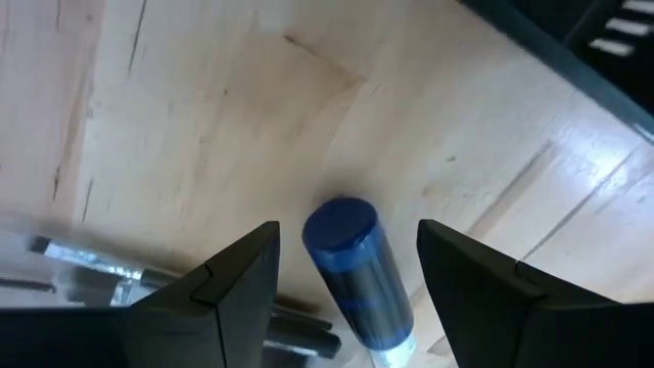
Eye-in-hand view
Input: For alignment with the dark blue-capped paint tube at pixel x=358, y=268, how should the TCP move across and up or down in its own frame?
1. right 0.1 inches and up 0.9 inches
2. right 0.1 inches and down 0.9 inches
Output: 2
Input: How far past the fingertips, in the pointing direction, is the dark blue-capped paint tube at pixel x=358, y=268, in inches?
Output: 0.6 inches.
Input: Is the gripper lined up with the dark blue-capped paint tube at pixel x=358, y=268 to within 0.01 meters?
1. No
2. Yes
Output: 1
